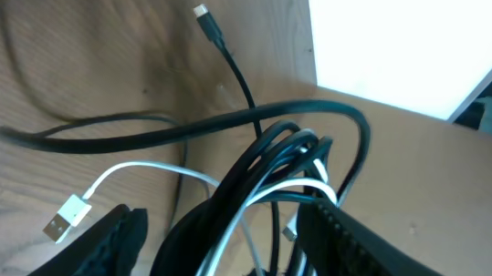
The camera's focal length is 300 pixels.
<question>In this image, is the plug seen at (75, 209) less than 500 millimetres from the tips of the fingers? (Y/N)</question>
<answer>Y</answer>
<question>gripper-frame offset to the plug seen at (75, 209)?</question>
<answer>left 137 millimetres / down 144 millimetres / forward 154 millimetres</answer>
